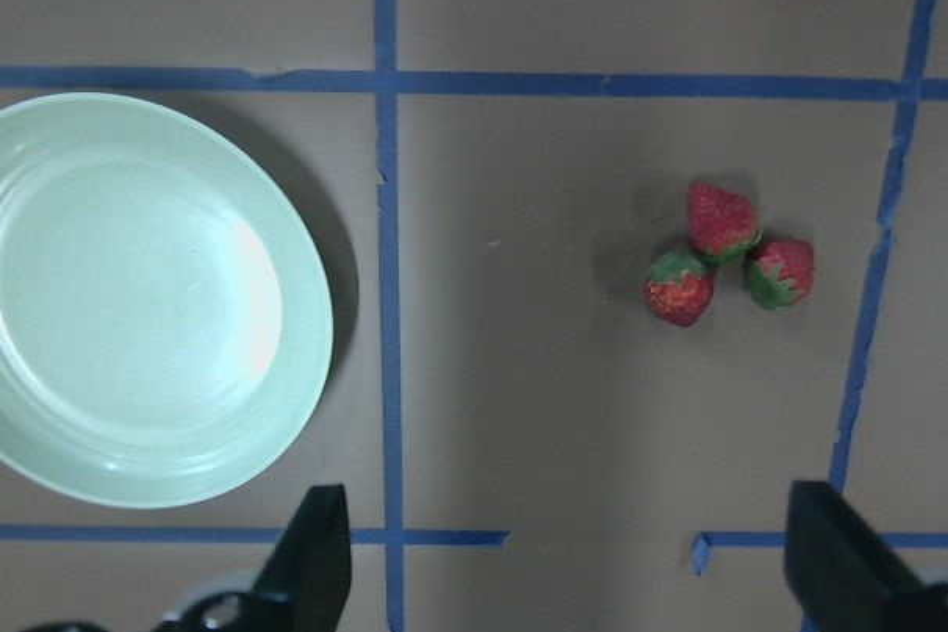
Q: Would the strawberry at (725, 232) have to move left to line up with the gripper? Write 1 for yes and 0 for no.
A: 1
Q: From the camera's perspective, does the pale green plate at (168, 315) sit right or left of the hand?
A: Left.
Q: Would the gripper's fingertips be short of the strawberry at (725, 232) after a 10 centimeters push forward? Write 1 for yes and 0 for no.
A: 1
